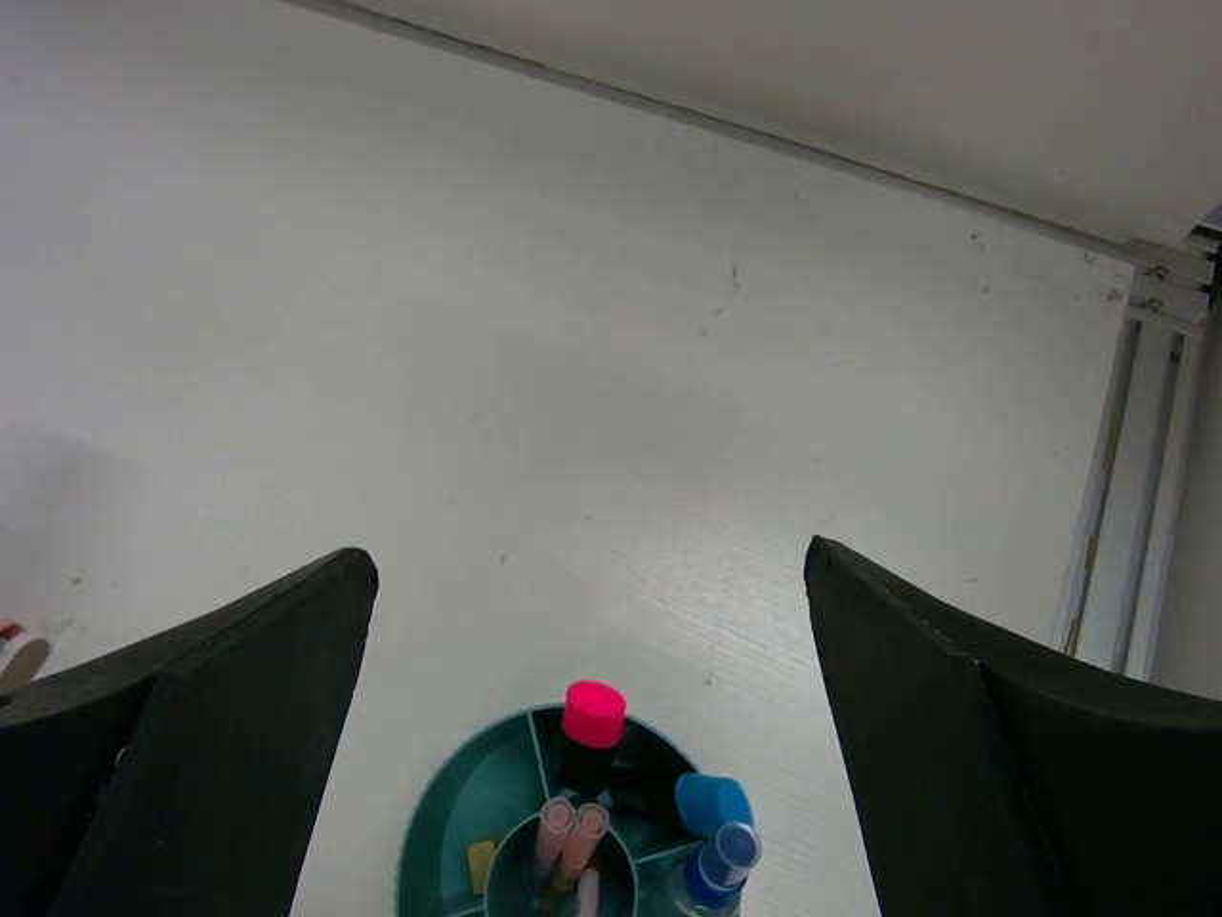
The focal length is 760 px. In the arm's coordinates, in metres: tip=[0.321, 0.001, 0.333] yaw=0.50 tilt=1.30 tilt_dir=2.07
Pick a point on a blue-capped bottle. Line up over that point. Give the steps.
Blue-capped bottle: pixel (707, 883)
Going straight down, the gripper lands at: (609, 690)
Offset right in the picture ≈ 0.037 m
Offset up in the picture ≈ -0.072 m
Picture right, in the arm's axes = (cos(yaw), sin(yaw)) = (cos(0.50), sin(0.50)) = (0.878, 0.479)
Picture up, in the arm's axes = (-sin(yaw), cos(yaw)) = (-0.479, 0.878)
Move = offset right * picture right + offset up * picture up = 0.037 * (0.878, 0.479) + (-0.072) * (-0.479, 0.878) = (0.067, -0.045) m
New position = tip + move = (0.321, 0.001) + (0.067, -0.045) = (0.388, -0.044) m
Length of the move = sqrt(0.067^2 + (-0.045)^2) = 0.081 m
Lined up to begin with (within 0.02 m)? 0.081 >= 0.02, so no
